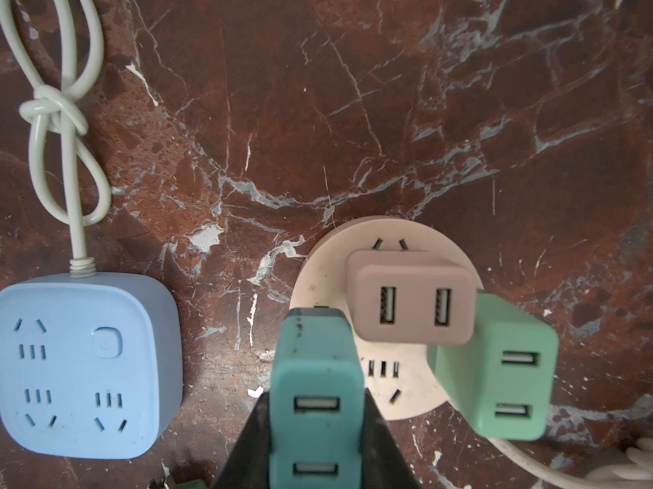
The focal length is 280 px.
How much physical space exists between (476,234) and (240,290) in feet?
0.476

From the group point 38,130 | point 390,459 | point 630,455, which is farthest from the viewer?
point 630,455

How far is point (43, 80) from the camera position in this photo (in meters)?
0.157

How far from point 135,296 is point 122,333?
0.80 inches

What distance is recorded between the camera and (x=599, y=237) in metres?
0.168

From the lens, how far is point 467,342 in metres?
0.097

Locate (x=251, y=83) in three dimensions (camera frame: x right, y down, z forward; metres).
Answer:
(-0.043, -0.086, 0.158)

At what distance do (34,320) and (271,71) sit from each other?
18.4 cm

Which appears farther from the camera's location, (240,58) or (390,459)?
(240,58)

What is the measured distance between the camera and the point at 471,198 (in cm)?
16.5

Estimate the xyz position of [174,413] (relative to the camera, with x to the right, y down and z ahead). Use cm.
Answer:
(-9.7, 10.1, 17.1)

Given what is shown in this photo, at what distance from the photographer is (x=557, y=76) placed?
158 millimetres

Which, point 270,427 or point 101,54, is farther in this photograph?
point 101,54

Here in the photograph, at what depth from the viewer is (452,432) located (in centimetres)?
18.3

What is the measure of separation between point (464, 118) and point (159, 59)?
0.176 meters

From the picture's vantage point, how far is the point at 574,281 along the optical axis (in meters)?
0.171

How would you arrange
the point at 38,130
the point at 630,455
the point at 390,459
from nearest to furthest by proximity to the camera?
the point at 390,459, the point at 38,130, the point at 630,455

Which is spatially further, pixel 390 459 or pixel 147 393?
pixel 147 393

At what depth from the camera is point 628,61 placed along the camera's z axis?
6.19 inches

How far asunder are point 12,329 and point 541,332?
251mm

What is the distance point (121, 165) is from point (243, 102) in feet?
0.272

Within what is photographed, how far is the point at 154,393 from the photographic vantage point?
148 mm

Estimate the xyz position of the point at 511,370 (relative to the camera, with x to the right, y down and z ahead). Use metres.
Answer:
(0.062, 0.040, 0.098)
